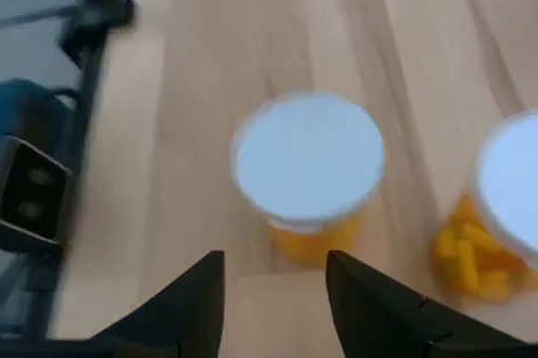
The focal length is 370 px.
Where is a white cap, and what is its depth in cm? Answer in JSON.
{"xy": [307, 143], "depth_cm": 11.5}
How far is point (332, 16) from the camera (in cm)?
22.2
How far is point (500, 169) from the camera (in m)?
0.098
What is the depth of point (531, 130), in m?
0.101
